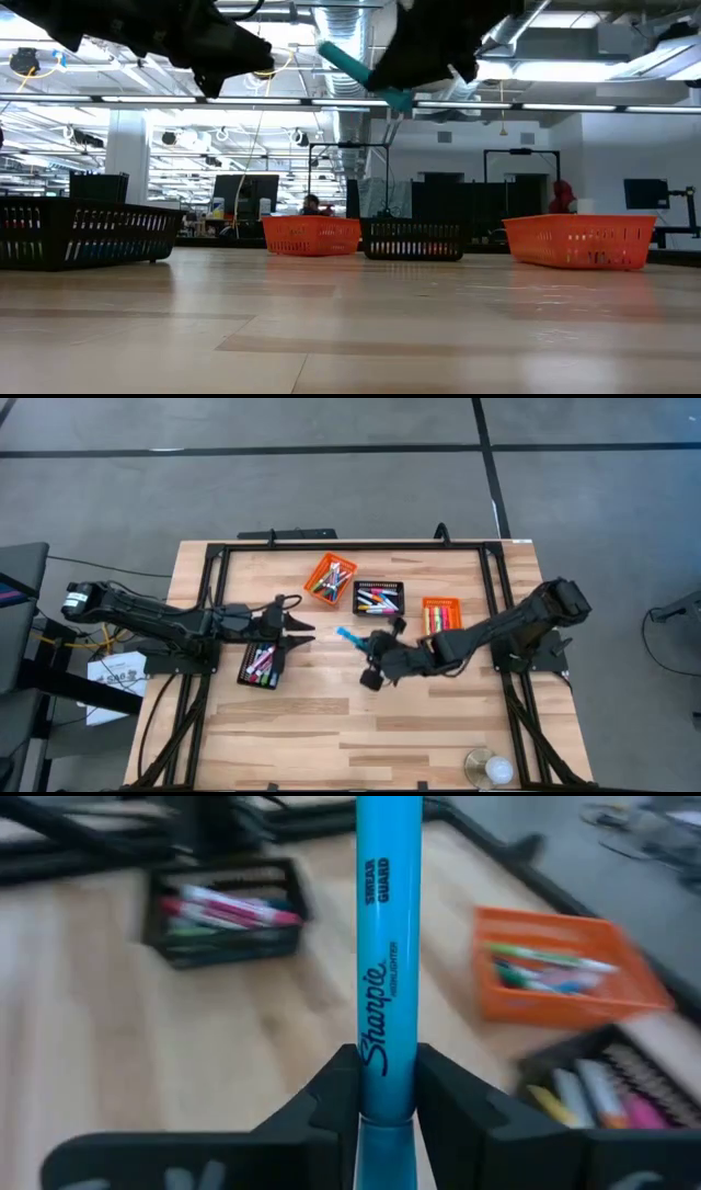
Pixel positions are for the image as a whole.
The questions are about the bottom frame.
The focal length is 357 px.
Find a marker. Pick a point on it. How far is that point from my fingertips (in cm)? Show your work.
Where the fingertips would meet: pixel (387, 1056), depth ~ 10.9 cm
Marker: pixel (386, 949), depth ~ 8.8 cm
Ahead = object depth - fingertip depth = 8.8 - 10.9 = -2.1 cm
Right of the fingertips ~ -0.2 cm
Down from the fingertips ~ -3.0 cm
Total distance = sqrt(ahead**2 + right**2 + down**2) = sqrt((-2.1)**2 + (-0.2)**2 + (-3.0)**2) = 3.7 cm
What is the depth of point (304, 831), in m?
0.513
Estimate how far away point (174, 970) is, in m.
0.346
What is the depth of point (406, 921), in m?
0.087
